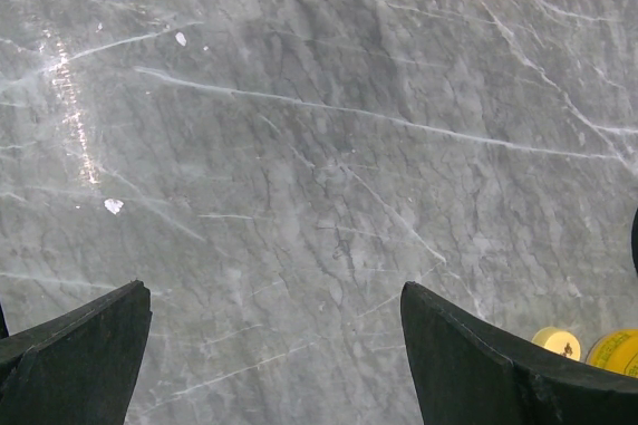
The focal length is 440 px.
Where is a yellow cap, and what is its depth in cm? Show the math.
Location: (554, 339)
Edges: (538, 333), (580, 349)
Size in the image = √((580 − 538)² + (349 − 333)²) = 45 px
Real size ≈ 2.8 cm
Distance = focal length × real size / size in the image = 440 × 2.8 / 45 = 27.4 cm
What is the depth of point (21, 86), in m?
0.245
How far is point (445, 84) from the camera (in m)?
0.287
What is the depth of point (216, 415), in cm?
26.2
